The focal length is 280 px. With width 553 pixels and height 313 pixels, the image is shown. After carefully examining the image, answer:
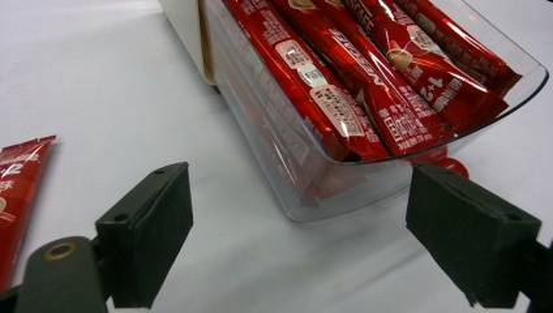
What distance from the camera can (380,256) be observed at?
5.06 inches

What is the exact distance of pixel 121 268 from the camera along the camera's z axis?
0.210 feet

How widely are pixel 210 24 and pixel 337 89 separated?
7.4cm

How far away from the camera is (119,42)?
0.230 metres

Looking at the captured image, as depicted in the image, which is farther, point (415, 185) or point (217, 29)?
point (217, 29)

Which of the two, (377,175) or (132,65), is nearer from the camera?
(377,175)

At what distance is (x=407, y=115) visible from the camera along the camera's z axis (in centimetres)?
11.8

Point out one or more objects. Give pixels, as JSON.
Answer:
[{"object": "clear sachet drawer", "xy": [391, 176]}]

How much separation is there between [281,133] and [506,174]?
14.8 centimetres

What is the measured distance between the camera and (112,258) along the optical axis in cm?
6.3

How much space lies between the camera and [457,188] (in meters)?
0.076

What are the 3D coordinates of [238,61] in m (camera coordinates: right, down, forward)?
(-0.017, -0.042, 0.125)

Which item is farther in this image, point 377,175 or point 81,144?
point 81,144

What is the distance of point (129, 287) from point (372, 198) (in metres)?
0.109

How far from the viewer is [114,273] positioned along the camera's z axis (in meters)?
0.064

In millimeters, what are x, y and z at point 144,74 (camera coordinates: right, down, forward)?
(-96, -59, 203)

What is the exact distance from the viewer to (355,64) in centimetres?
12.5

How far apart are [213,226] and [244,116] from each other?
5.6cm
